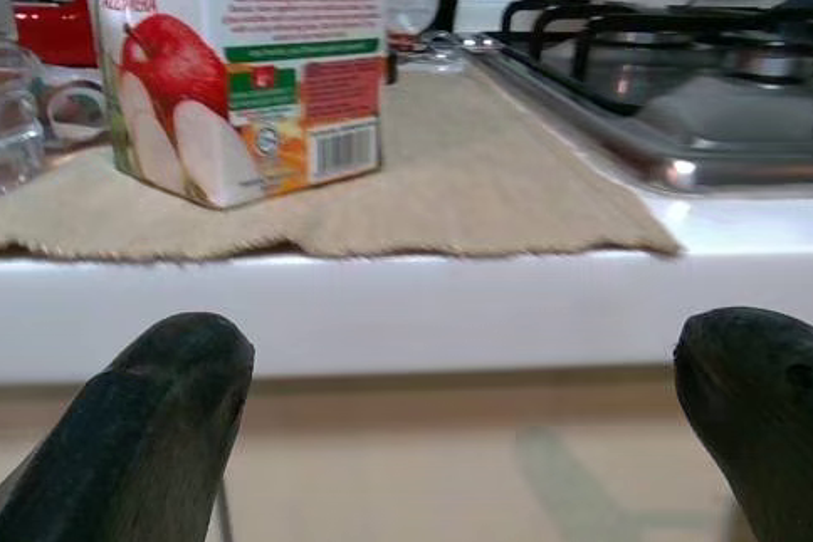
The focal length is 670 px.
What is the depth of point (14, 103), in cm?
21.5
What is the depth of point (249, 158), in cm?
19.8
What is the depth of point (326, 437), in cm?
21.5
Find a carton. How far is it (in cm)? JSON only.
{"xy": [242, 57], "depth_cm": 18.5}
